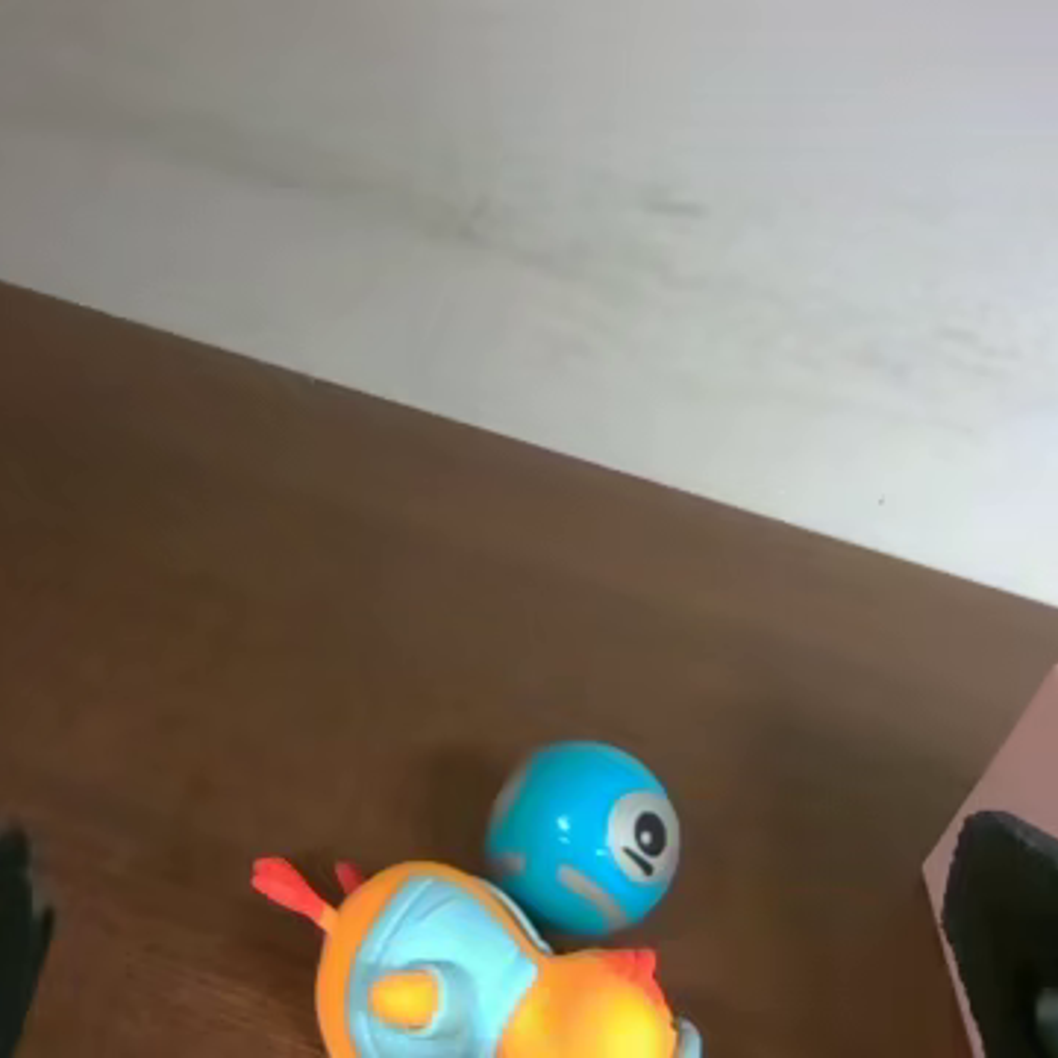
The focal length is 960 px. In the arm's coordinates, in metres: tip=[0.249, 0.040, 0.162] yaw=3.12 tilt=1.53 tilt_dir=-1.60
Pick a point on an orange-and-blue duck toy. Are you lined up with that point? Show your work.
Orange-and-blue duck toy: at (448, 985)
Going straight down, the gripper lands: below the image
Offset right in the image ≈ 0.016 m
Offset up in the image ≈ 0.075 m
Image right, in the arm's axes = (cos(yaw), sin(yaw)) = (cos(3.12), sin(3.12)) = (-1.000, 0.022)
Image up, in the arm's axes = (-sin(yaw), cos(yaw)) = (-0.022, -1.000)
Move = offset right × image right + offset up × image up = 0.016 × (-1.000, 0.022) + 0.075 × (-0.022, -1.000) = (-0.018, -0.075) m
New position = tip + move = (0.249, 0.040) + (-0.018, -0.075) = (0.231, -0.035) m
Length of the move = √((-0.018)² + (-0.075)²) = 0.077 m
Lined up (within 0.02 m)? 0.077 ≥ 0.02, so no
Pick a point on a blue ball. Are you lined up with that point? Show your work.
Blue ball: at (583, 821)
Going straight down, the gripper lands: below the image
Offset right in the image ≈ 0.052 m
Offset up in the image ≈ 0.131 m
Image right, in the arm's axes = (cos(yaw), sin(yaw)) = (cos(3.12), sin(3.12)) = (-1.000, 0.022)
Image up, in the arm's axes = (-sin(yaw), cos(yaw)) = (-0.022, -1.000)
Move = offset right × image right + offset up × image up = 0.052 × (-1.000, 0.022) + 0.131 × (-0.022, -1.000) = (-0.055, -0.130) m
New position = tip + move = (0.249, 0.040) + (-0.055, -0.130) = (0.194, -0.090) m
Length of the move = √((-0.055)² + (-0.130)²) = 0.141 m
Lined up (within 0.02 m)? 0.141 ≥ 0.02, so no
